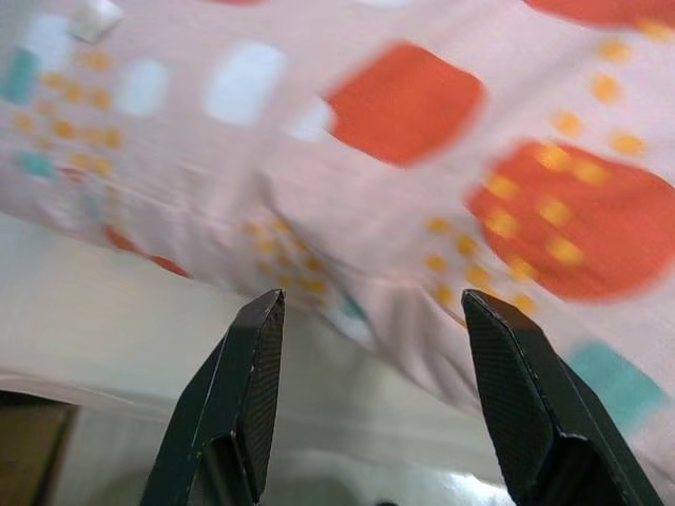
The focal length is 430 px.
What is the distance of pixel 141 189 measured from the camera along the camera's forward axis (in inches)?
9.72

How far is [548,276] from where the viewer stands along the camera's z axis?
12.9 cm

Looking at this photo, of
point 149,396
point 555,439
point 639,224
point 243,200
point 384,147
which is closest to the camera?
point 555,439

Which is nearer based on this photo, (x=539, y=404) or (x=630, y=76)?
(x=539, y=404)

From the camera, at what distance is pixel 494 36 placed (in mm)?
146

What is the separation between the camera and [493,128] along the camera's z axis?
0.461 feet

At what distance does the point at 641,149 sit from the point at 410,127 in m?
0.073

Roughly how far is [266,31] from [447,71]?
0.329 feet

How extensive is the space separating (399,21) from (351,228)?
3.36 inches

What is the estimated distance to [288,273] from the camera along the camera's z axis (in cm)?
21.6

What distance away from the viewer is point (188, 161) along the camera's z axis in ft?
0.730

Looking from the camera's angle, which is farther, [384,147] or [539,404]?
[384,147]

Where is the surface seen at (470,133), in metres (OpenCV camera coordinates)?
(0.046, -0.039, 0.145)

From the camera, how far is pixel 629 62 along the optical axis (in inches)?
5.01

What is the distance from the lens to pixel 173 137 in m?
0.227

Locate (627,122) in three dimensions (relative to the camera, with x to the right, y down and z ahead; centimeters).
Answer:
(8.6, -3.7, 12.3)

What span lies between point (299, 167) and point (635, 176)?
123 mm

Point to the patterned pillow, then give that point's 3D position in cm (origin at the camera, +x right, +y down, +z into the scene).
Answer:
[401,158], at (2.4, -3.3, 15.8)
